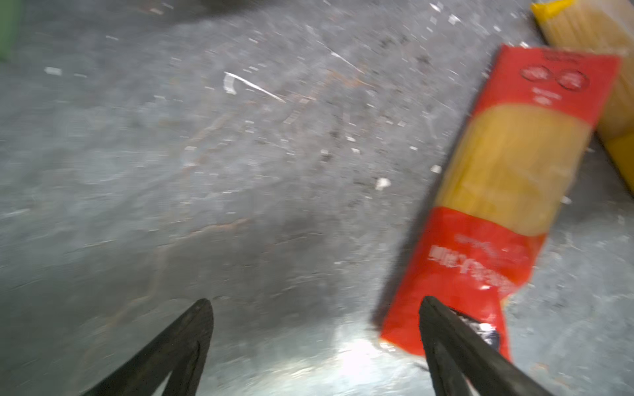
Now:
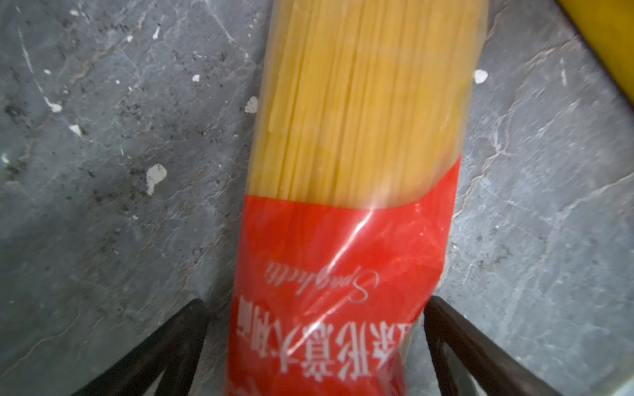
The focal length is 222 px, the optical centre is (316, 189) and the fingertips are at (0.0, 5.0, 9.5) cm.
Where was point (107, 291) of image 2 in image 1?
[346, 224]
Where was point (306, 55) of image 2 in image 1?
[485, 162]
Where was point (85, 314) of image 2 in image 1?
[333, 230]
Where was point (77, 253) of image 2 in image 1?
[338, 201]
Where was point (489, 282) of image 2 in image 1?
[549, 316]
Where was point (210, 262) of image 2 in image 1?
[396, 232]
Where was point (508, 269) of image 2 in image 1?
[563, 314]
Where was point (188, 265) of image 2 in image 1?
[385, 229]
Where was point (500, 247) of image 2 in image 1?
[560, 298]
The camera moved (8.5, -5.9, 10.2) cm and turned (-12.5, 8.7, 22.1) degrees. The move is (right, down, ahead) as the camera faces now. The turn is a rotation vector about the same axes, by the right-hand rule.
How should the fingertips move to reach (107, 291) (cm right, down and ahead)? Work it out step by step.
In image 1: (346, 224)
Lens distortion: small
Corrected for the turn = (346, 224) rotated by (12.5, -8.7, -22.1) degrees = (314, 169)
Shift in x = 314 - 107 = 207 px
Pixels from centre = 314 - 316 = -2 px
Depth = (focal length × move right - pixels from centre × move ahead) / shift = (222 × 8.5 - (-2) × 10.2) / 207 = (1887 - (-20.4)) / 207 = 1907.4 / 207 = 9.2 cm
Right of the camera ≈ -8.7 cm
Down from the camera ≈ 4.0 cm
From the fingertips = (right, down, depth) - fingertips = (-8.7, 4.0, 9.2) - (0.0, 5.0, 9.5) = (-8.7, -1.0, -0.3) cm
If I closed now, would that point be between the fingertips? no
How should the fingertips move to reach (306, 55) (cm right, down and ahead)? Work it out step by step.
In image 1: (485, 162)
Lens distortion: small
Corrected for the turn = (485, 162) rotated by (12.5, -8.7, -22.1) degrees = (418, 61)
Shift in x = 418 - 306 = 112 px
Pixels from centre = 418 - 316 = 102 px
Depth = (focal length × move right - pixels from centre × move ahead) / shift = (222 × 8.5 - 102 × 10.2) / 112 = (1887 - 1040.4) / 112 = 846.6 / 112 = 7.6 cm
Right of the camera ≈ -0.3 cm
Down from the camera ≈ -4.3 cm
From the fingertips = (right, down, depth) - fingertips = (-0.3, -4.3, 7.6) - (0.0, 5.0, 9.5) = (-0.3, -9.3, -1.9) cm
If I closed now, would that point be between the fingertips? no
